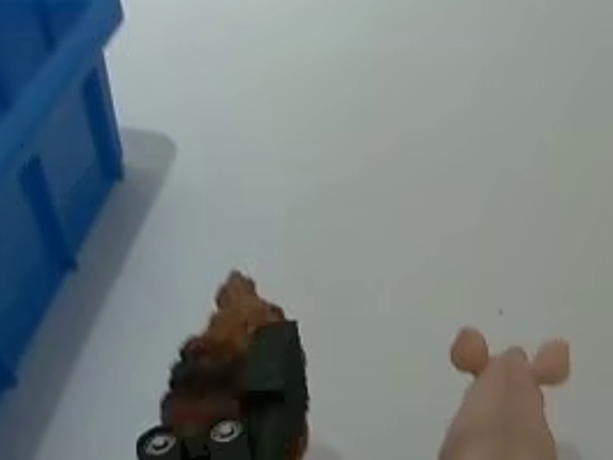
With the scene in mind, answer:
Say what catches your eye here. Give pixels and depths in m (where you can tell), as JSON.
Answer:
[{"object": "lion", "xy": [213, 361], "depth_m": 0.213}, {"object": "pink animal", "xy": [498, 440]}]

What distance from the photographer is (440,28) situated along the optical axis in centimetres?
42.6

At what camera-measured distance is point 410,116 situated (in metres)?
0.38

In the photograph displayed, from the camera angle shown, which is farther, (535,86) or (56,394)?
(535,86)

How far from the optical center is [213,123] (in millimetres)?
386

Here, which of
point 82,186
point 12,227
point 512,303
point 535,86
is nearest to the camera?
point 12,227

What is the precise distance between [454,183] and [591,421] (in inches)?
4.46

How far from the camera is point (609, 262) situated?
318 millimetres

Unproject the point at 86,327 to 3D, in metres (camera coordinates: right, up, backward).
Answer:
(-0.068, -0.030, -0.312)

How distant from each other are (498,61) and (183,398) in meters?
0.25

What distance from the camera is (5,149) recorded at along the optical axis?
268 millimetres

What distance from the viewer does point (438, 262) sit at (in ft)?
1.06

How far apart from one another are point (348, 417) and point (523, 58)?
0.20 m

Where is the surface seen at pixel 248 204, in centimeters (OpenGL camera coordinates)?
(-2.1, 1.0, -35.0)

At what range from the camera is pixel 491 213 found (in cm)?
33.9

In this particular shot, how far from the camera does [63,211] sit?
12.36 inches

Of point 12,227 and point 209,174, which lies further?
point 209,174

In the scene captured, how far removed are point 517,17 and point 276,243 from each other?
18.2 cm
